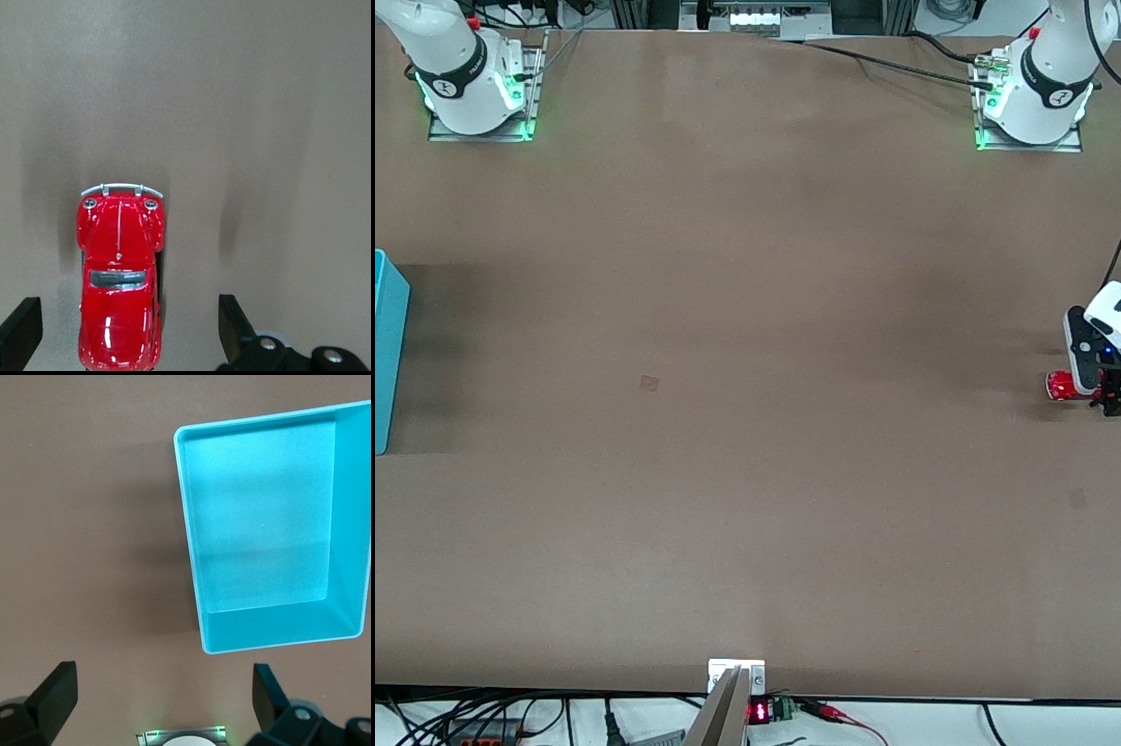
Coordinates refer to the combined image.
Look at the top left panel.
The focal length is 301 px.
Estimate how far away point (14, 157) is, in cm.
16.2
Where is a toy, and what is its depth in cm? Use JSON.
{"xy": [120, 278], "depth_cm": 14.6}
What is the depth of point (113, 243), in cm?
14.6
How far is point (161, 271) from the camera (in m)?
0.176
